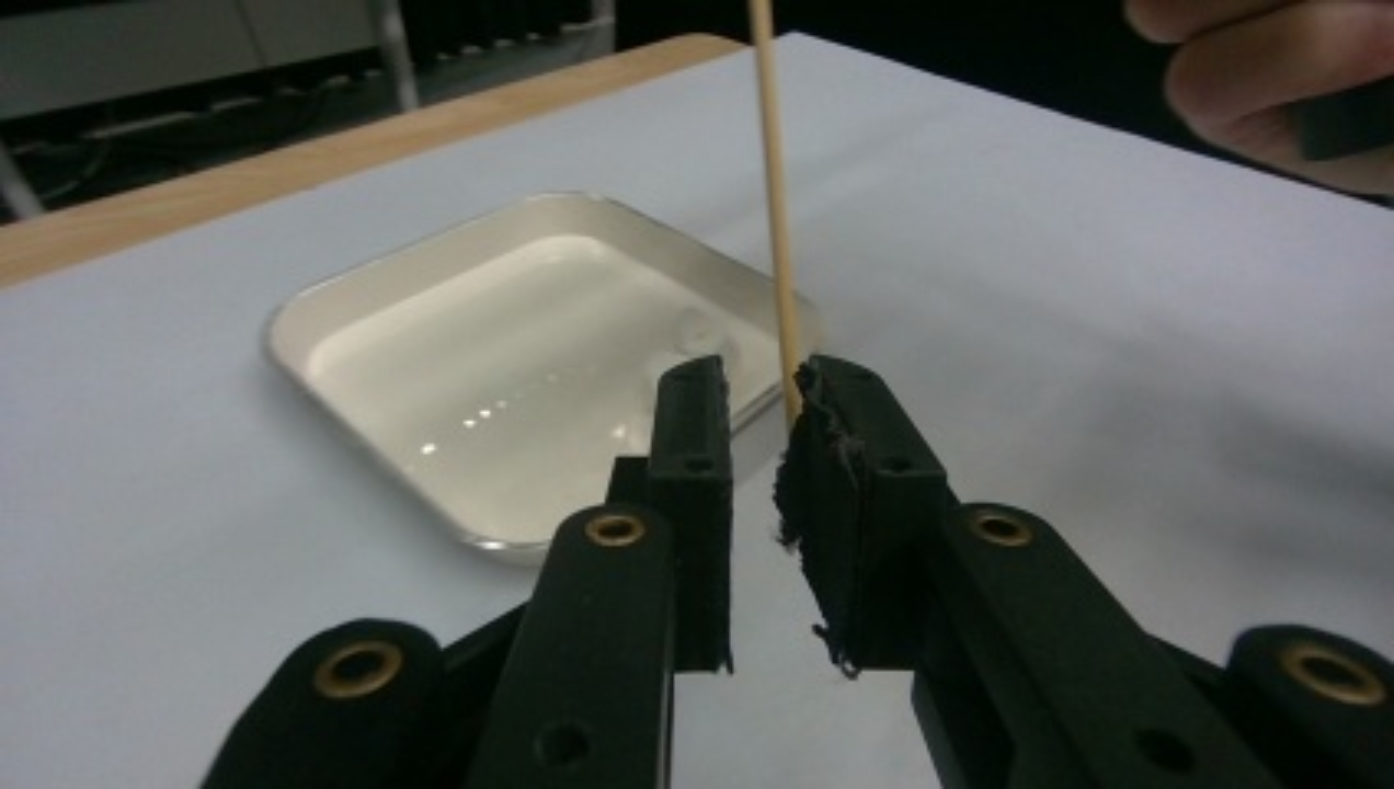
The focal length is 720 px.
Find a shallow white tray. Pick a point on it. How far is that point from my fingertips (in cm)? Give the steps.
Where the fingertips would meet: at (757, 442), depth ~ 11.4 cm
Shallow white tray: at (484, 350), depth ~ 26.1 cm
Ahead = object depth - fingertip depth = 26.1 - 11.4 = 14.7 cm
Right of the fingertips ~ -8.7 cm
Down from the fingertips ~ -2.4 cm
Distance = sqrt(ahead**2 + right**2 + down**2) = sqrt(14.7**2 + (-8.7)**2 + (-2.4)**2) = 17.2 cm
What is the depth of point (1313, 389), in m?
0.273
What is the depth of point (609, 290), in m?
0.292
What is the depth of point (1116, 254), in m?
0.340
